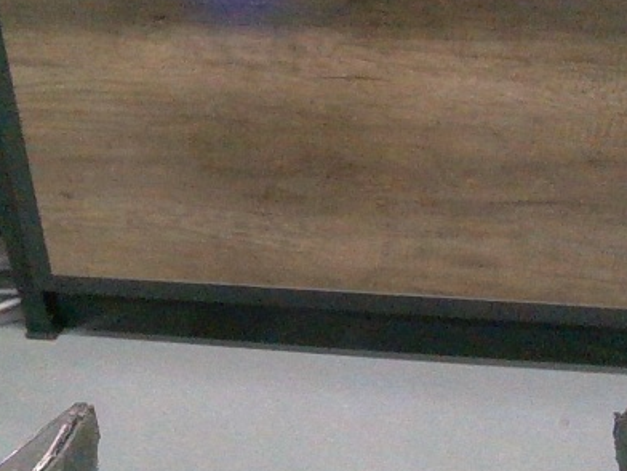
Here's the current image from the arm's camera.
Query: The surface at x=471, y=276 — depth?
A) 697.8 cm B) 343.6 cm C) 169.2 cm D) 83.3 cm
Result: D) 83.3 cm
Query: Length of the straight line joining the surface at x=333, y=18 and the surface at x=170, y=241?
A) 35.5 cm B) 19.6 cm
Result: A) 35.5 cm
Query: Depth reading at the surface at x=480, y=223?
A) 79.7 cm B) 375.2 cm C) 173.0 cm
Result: A) 79.7 cm
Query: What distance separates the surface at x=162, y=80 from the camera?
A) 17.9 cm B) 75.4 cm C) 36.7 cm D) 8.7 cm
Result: B) 75.4 cm
